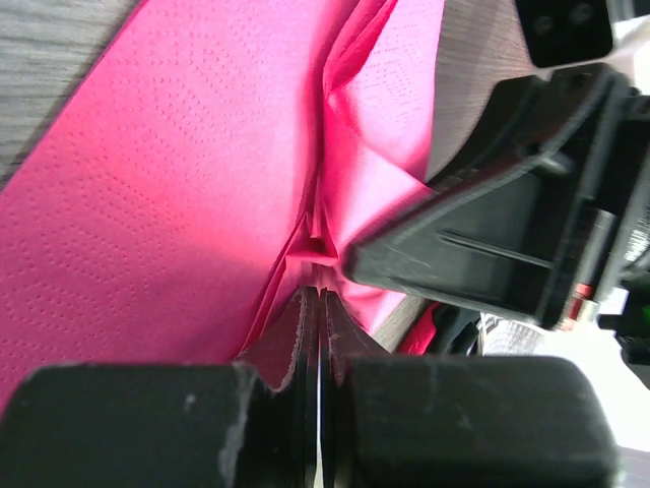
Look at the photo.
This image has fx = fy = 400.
whats the distance to the red cloth seen at column 236, row 137 from the gripper fingers
a) 0.015 m
b) 0.032 m
c) 0.067 m
d) 0.007 m
c)
